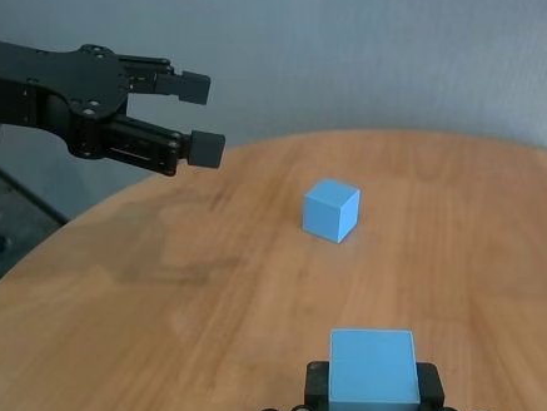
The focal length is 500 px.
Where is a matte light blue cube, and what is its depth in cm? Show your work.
Position in the image: (374, 391)
Endpoints: (329, 386), (418, 388)
Size in the image = sqrt((418 - 329)^2 + (388 - 386)^2) = 89 px
Physical size ≈ 2.8 cm
Distance = focal length * physical size / size in the image = 500 * 2.8 / 89 = 15.7 cm
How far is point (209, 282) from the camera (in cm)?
31.3
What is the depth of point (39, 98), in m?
0.25
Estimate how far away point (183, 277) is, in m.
0.32
